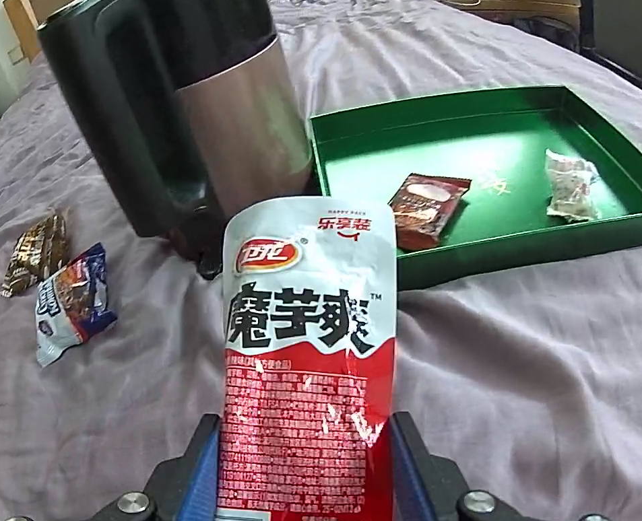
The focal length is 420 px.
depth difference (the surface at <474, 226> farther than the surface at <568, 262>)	1.9 inches
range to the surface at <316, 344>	4.6 inches
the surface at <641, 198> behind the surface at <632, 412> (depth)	4.7 inches
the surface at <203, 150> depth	10.2 inches
